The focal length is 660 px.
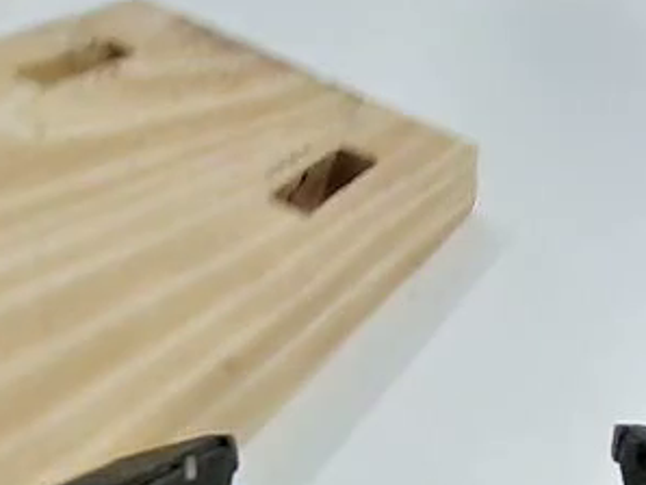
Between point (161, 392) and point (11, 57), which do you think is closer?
point (161, 392)

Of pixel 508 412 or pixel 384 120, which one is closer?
pixel 508 412

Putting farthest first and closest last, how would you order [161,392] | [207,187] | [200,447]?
[207,187], [161,392], [200,447]

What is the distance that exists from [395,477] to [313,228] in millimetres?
68

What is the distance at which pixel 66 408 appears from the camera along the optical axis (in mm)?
130

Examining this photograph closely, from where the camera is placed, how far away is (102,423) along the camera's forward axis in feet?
0.42

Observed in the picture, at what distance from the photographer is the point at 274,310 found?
154mm

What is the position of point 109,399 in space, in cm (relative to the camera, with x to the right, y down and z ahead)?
(-4.0, 3.1, 13.2)

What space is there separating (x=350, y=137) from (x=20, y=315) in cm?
10.5

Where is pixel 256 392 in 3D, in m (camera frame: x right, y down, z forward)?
(-0.015, 0.034, 0.152)

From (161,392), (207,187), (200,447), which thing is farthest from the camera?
(207,187)

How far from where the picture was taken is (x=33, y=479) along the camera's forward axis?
0.12 meters

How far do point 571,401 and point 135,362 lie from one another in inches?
4.17

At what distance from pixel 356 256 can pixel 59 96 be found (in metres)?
0.10

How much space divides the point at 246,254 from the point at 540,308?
86 mm

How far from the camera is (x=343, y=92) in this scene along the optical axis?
0.23 m

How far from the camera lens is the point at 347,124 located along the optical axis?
0.707 feet

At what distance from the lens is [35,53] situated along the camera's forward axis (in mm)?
231

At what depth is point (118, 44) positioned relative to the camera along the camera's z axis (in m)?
0.24

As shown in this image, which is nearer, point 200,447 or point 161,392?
point 200,447

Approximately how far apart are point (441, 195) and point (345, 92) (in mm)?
52

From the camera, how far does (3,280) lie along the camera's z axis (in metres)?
0.15

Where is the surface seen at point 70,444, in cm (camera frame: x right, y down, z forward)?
(-4.5, 3.7, 12.5)
